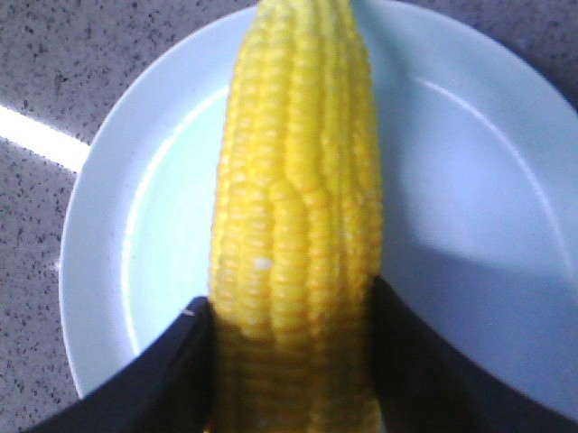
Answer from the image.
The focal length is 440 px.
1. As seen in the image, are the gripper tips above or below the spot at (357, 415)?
In the image, the gripper tips are above the spot at (357, 415).
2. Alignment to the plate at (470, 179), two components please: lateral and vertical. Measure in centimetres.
Depth aside, aligning with the plate at (470, 179) needs a move of 5.1 cm to the right and 3.1 cm up.
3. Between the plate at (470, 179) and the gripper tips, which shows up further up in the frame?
In the frame, the plate at (470, 179) appears further up.
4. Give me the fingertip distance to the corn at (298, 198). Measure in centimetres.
The corn at (298, 198) sits 3.6 cm from the gripper's fingertips.
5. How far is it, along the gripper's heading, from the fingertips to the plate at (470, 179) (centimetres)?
To be level with the plate at (470, 179), the gripper must still advance 3.0 cm.
